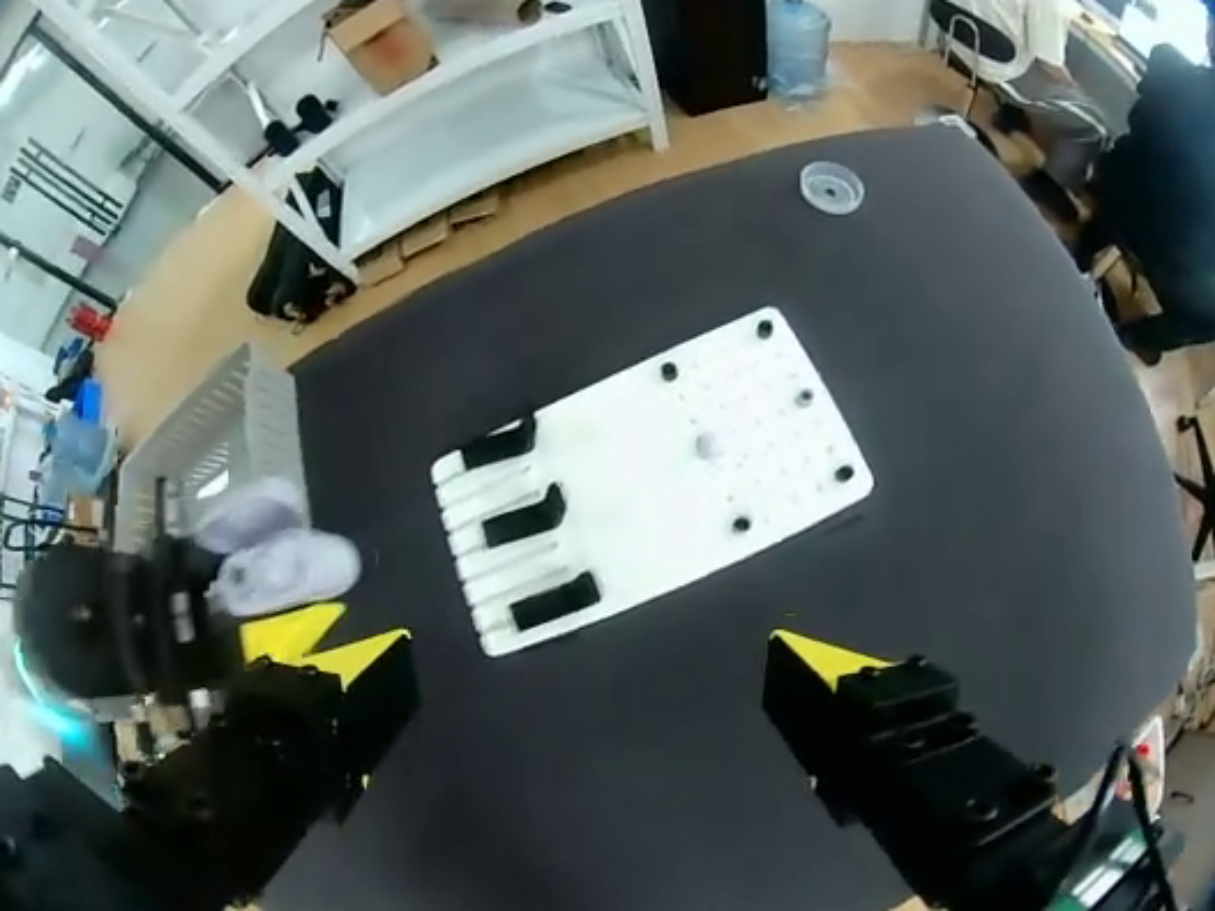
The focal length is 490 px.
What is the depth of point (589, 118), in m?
1.23
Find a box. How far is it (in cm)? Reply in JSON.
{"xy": [208, 430], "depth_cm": 44.3}
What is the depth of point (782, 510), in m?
0.31
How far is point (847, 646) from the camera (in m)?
0.29
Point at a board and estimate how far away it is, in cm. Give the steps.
Pixel: (658, 473)
Opposite edges: (594, 383), (687, 581)
Apparent span = √((687 - 594)² + (581 - 383)²) = 219 px
Real span ≈ 15.9 cm
Depth = focal length × real span / apparent span = 490 × 15.9 / 219 = 35.6 cm
